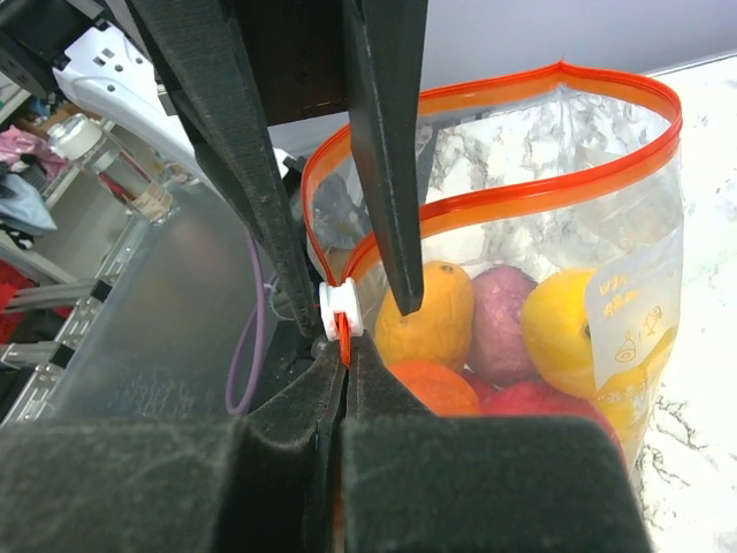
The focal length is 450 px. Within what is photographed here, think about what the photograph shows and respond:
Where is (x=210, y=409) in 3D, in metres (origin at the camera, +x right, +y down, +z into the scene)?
(-0.176, 0.143, 0.491)

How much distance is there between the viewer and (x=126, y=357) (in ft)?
2.019

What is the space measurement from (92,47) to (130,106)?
54mm

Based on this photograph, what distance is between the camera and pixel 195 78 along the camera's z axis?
0.095 metres

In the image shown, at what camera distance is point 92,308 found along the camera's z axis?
28.76 inches

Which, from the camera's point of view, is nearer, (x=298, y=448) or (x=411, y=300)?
(x=298, y=448)

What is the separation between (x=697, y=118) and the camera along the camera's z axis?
1.412ft

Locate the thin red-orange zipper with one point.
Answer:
(541, 184)

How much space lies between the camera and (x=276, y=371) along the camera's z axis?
1.571 feet

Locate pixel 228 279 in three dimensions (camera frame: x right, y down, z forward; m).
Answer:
(-0.194, 0.001, 0.613)

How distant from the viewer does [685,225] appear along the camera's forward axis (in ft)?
1.228

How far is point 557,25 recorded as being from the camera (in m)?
0.514

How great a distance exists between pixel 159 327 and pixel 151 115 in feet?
1.121

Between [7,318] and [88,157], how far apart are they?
411 mm

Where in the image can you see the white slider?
(337, 311)

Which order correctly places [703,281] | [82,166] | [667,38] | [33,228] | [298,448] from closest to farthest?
1. [298,448]
2. [703,281]
3. [667,38]
4. [82,166]
5. [33,228]

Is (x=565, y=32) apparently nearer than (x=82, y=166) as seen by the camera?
Yes

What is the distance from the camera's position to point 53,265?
6.028ft

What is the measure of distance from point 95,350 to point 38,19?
465 millimetres
